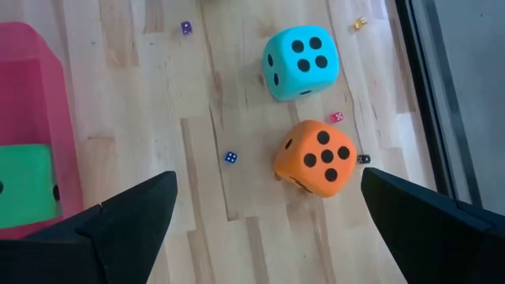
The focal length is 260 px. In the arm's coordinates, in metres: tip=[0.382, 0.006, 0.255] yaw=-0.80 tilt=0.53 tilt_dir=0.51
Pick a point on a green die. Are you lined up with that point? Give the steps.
Green die: at (28, 205)
Going straight down, the gripper lands at: (230, 182)
Offset right in the picture ≈ -0.200 m
Offset up in the picture ≈ -0.023 m
Picture right, in the arm's axes = (cos(yaw), sin(yaw)) = (cos(-0.80), sin(-0.80)) = (0.697, -0.717)
Picture up, in the arm's axes = (-sin(yaw), cos(yaw)) = (0.717, 0.697)
Move = offset right · picture right + offset up · picture up = -0.200 · (0.697, -0.717) + (-0.023) · (0.717, 0.697) = (-0.156, 0.127) m
Goal = tip + move = (0.382, 0.006) + (-0.156, 0.127) = (0.226, 0.133) m
Length of the move = √((-0.156)² + 0.127²) = 0.201 m
Lined up (within 0.02 m)? 0.201 ≥ 0.02, so no
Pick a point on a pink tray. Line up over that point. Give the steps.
Pink tray: at (35, 123)
Going straight down, the gripper lands at: (230, 182)
Offset right in the picture ≈ -0.249 m
Offset up in the picture ≈ 0.071 m
Picture right, in the arm's axes = (cos(yaw), sin(yaw)) = (cos(-0.80), sin(-0.80)) = (0.697, -0.717)
Picture up, in the arm's axes = (-sin(yaw), cos(yaw)) = (0.717, 0.697)
Move = offset right · picture right + offset up · picture up = -0.249 · (0.697, -0.717) + 0.071 · (0.717, 0.697) = (-0.123, 0.228) m
Goal = tip + move = (0.382, 0.006) + (-0.123, 0.228) = (0.259, 0.234) m
Length of the move = √((-0.123)² + 0.228²) = 0.259 m
Lined up before moving (within 0.02 m)? 0.259 ≥ 0.02, so no
